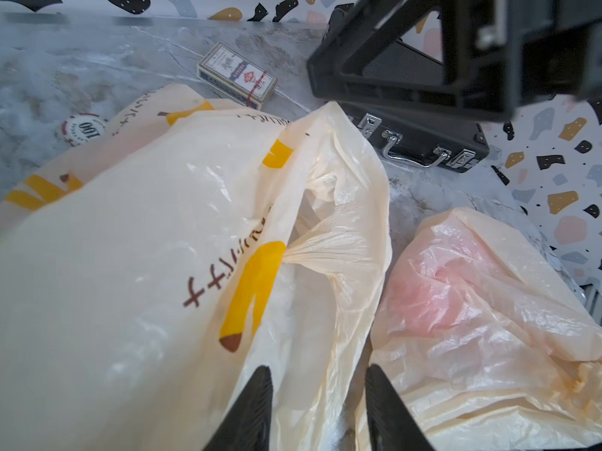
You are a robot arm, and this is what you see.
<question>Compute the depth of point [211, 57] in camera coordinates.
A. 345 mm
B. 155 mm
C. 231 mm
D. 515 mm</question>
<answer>A.</answer>
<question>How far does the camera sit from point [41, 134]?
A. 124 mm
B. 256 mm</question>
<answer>B.</answer>
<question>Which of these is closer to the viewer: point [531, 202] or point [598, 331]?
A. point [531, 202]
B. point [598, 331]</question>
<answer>B.</answer>
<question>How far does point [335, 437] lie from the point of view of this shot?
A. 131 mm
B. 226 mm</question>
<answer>B.</answer>
